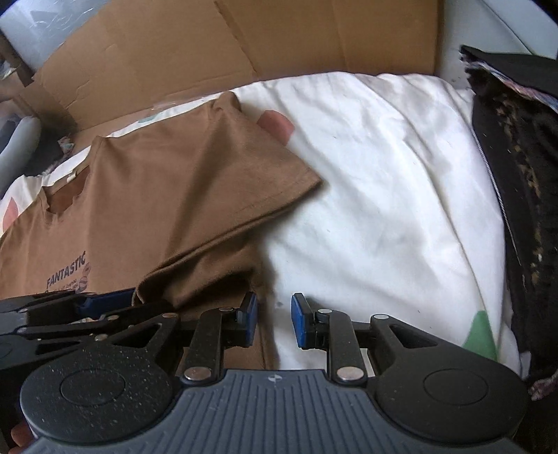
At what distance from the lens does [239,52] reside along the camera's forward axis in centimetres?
26.1

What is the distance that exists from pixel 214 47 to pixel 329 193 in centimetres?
24.8

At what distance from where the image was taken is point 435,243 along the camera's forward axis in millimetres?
157

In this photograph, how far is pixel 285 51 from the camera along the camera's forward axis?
0.250 metres

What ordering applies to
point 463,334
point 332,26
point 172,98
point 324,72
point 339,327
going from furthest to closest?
point 172,98
point 324,72
point 332,26
point 463,334
point 339,327

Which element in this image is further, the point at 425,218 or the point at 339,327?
the point at 425,218

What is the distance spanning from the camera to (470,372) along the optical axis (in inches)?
1.94

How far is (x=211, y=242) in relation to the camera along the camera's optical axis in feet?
0.583

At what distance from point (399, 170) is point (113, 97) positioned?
0.502m

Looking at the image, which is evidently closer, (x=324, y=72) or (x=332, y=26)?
(x=332, y=26)

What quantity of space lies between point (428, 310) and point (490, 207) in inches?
3.67

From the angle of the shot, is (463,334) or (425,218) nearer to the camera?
(463,334)

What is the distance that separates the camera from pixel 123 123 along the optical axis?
0.395 meters

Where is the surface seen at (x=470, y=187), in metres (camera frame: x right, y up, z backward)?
(0.147, 0.040, -0.159)

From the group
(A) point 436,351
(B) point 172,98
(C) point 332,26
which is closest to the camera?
(A) point 436,351

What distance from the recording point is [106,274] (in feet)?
0.733

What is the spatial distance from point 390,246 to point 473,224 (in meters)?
0.069

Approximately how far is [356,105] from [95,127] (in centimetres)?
56.4

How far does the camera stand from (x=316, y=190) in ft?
0.665

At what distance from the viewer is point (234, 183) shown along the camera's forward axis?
0.208 meters

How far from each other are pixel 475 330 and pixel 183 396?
16.0 centimetres

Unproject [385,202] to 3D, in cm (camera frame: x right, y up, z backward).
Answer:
(7.9, 2.8, -18.3)

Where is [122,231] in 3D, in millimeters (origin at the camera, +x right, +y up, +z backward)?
(-168, 9, -242)
